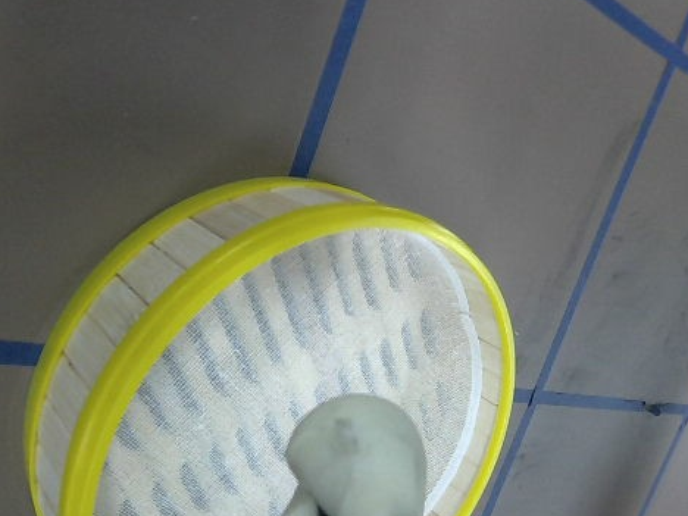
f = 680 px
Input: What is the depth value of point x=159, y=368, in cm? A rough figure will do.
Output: 26
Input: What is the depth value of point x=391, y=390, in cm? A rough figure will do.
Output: 33
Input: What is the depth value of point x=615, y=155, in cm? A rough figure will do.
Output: 44
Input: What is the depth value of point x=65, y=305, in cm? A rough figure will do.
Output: 26
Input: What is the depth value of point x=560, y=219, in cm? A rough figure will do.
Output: 43
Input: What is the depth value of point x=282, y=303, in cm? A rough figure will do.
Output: 28
